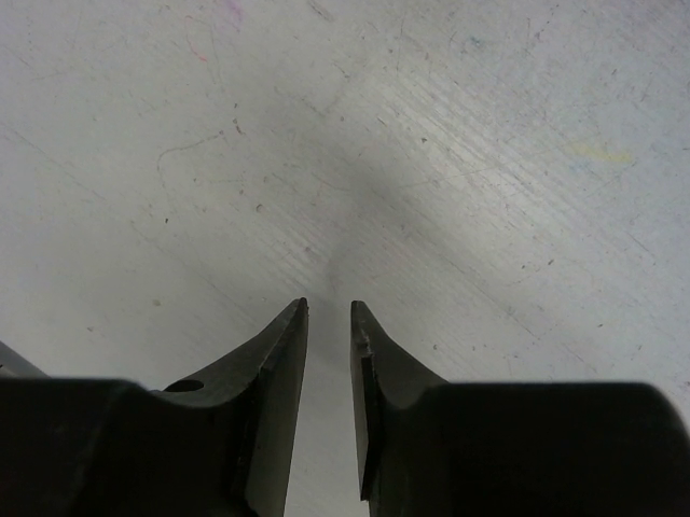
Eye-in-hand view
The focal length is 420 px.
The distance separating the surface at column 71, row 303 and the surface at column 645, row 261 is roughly 24.9 cm.
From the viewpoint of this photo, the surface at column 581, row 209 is 16.4 cm away.
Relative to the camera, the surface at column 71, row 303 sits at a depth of 19.5 cm.
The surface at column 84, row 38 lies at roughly 16.7 cm from the camera.
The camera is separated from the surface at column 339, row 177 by 17.0 cm.
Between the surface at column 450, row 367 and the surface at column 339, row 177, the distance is 9.4 cm.
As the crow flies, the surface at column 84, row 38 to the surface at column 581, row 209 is 20.9 cm.
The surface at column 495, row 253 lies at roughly 17.1 cm from the camera.
